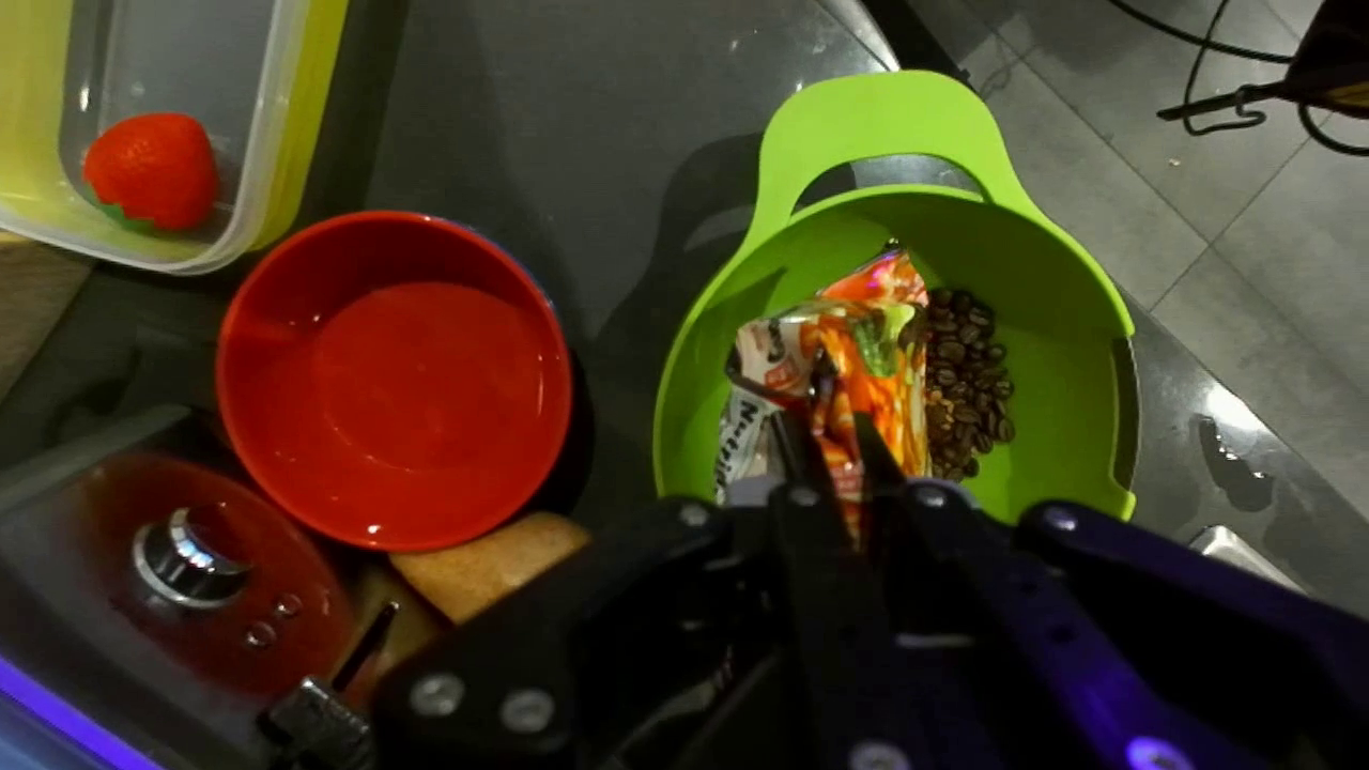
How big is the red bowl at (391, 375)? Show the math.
Actual size ~ 13.9 cm
Edge pixels: (216, 381), (571, 381)
Apparent size = 571 - 216 = 355 px
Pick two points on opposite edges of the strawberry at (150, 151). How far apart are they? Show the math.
Actual size ~ 4.1 cm
Edge pixels: (150, 114), (150, 219)
Apparent size = 219 - 114 = 105 px
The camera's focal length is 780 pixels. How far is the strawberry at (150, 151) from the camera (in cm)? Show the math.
Distance = focal length * actual size / apparent size = 780 * 4.1 / 105 = 30.5 cm
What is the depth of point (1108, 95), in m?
1.225
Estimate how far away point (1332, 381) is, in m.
1.342
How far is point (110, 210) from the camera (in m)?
0.319
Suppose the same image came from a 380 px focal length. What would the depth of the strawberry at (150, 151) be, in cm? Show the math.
Distance = focal length * actual size / apparent size = 380 * 4.1 / 105 = 14.8 cm
